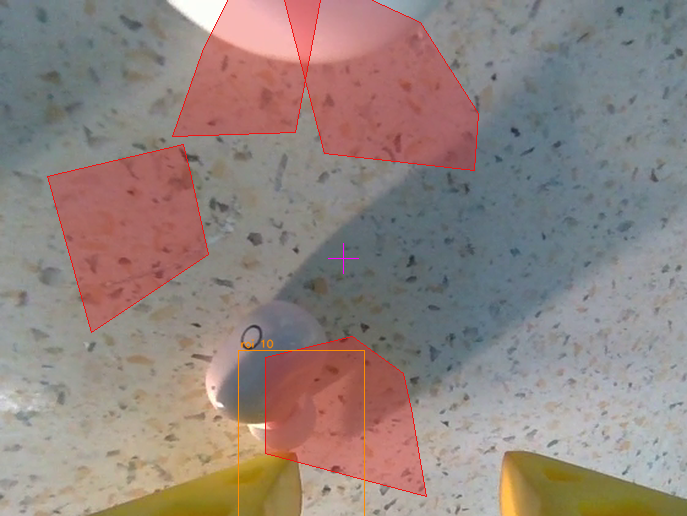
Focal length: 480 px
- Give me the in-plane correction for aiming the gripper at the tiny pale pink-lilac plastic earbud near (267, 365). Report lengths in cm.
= left 2.2, up 2.7
